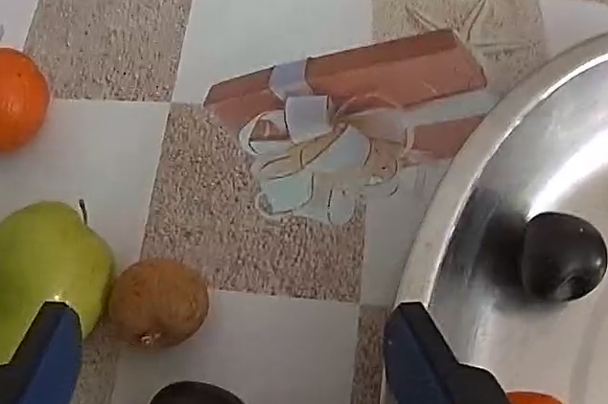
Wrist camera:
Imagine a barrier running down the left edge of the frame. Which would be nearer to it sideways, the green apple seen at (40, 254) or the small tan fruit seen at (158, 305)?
the green apple
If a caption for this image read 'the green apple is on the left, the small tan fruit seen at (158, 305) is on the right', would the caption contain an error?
no
